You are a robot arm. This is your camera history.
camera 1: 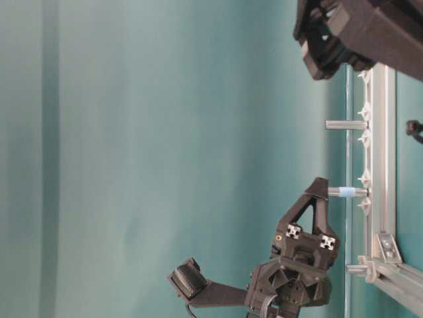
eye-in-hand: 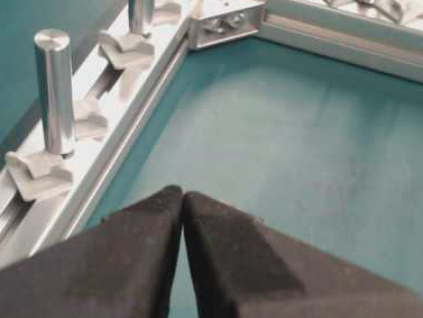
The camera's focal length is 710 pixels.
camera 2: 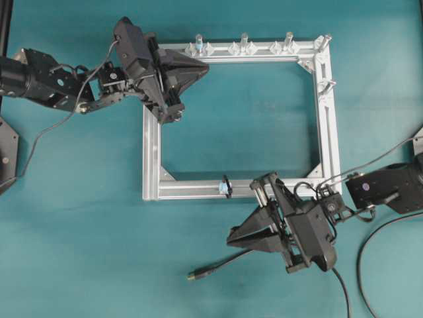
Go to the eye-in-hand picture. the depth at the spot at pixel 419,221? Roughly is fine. 301 mm or so.
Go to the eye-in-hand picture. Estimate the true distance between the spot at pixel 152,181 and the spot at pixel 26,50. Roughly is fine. About 105 mm, straight-line.
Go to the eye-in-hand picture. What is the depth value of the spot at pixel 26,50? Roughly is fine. Its depth is about 349 mm.
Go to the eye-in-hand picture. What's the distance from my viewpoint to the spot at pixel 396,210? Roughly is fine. Close to 304 mm.
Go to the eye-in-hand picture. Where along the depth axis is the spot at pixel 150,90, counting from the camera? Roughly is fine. Depth: 319 mm.
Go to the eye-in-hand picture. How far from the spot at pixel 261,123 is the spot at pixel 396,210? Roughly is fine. It's about 72 mm.
